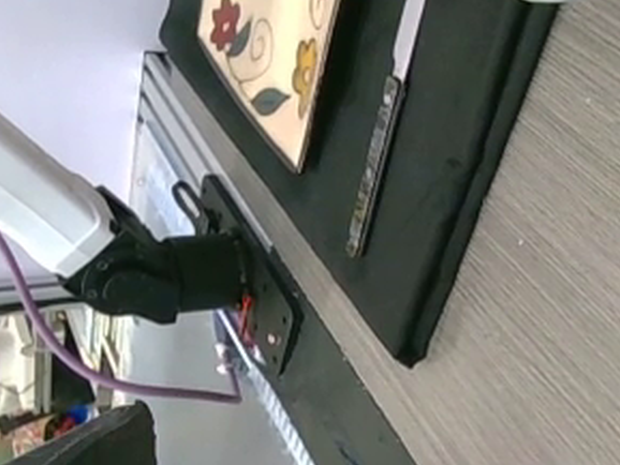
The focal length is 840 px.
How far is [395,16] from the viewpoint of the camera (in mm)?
480

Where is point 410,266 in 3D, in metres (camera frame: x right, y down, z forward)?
(0.057, 0.020, 0.468)

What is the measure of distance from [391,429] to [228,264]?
0.721ft

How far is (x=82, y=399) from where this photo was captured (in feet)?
5.528

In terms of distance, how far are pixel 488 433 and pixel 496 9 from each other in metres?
0.215

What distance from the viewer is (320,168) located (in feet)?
1.846

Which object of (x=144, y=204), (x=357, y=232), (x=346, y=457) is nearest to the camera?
(x=357, y=232)

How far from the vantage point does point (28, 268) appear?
958mm

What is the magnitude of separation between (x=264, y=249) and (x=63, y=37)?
338 millimetres

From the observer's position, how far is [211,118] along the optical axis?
0.758m

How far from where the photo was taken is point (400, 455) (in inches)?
20.32

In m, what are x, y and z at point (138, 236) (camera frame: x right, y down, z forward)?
(-0.123, 0.005, 0.630)

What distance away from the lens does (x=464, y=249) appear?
0.444 m

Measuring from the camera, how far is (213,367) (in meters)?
0.808

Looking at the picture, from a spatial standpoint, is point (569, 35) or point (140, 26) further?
point (140, 26)

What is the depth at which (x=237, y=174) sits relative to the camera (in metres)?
0.719

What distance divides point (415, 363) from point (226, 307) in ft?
0.816

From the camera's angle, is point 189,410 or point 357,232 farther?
point 189,410

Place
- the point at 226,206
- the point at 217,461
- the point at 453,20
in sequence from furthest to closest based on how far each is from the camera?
1. the point at 217,461
2. the point at 226,206
3. the point at 453,20

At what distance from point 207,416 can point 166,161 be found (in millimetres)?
259

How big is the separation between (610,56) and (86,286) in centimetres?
40.6

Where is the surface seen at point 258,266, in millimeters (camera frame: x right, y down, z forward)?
(-39, 28, 673)

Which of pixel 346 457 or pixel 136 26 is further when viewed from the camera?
pixel 136 26
